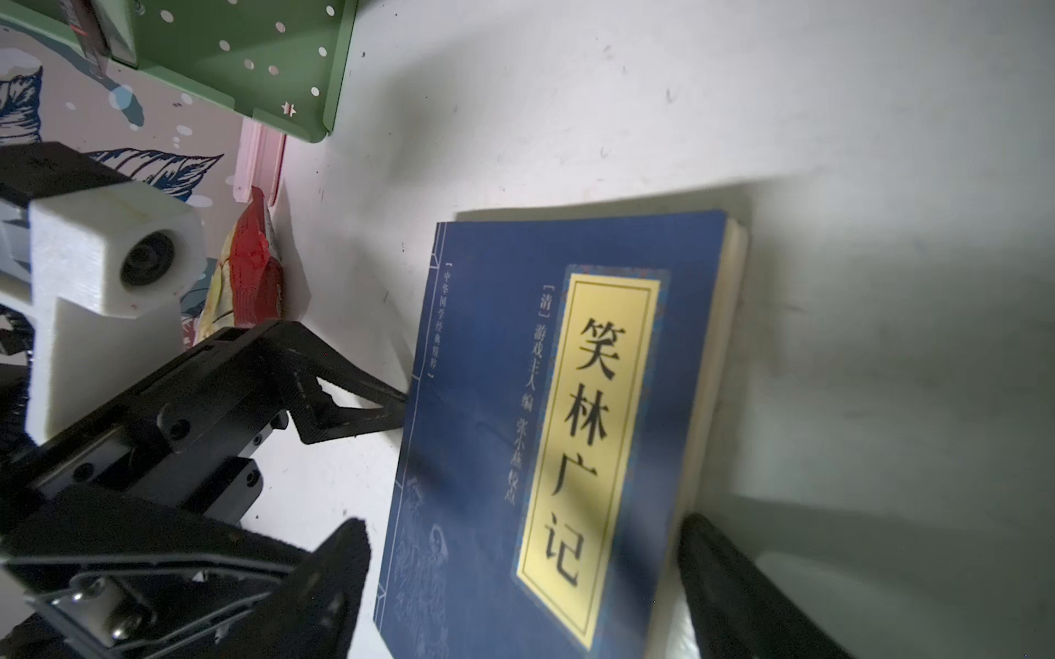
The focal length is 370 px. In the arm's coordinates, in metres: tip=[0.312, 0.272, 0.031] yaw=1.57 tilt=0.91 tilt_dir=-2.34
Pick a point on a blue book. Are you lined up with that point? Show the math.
Blue book: pixel (577, 317)
Where the gripper would land, going straight down: (552, 524)
Offset right in the picture ≈ 0.009 m
Offset up in the picture ≈ 0.053 m
Picture right, in the arm's axes = (cos(yaw), sin(yaw)) = (cos(1.57), sin(1.57)) = (0.001, 1.000)
Picture up, in the arm's axes = (-sin(yaw), cos(yaw)) = (-1.000, 0.001)
Move = offset right × picture right + offset up × picture up = 0.009 × (0.001, 1.000) + 0.053 × (-1.000, 0.001) = (-0.053, 0.009) m
Goal = tip + move = (0.312, 0.272) + (-0.053, 0.009) = (0.259, 0.281) m
Length of the move = √((-0.053)² + 0.009²) = 0.054 m
Lined up (within 0.02 m)? 0.054 ≥ 0.02, so no
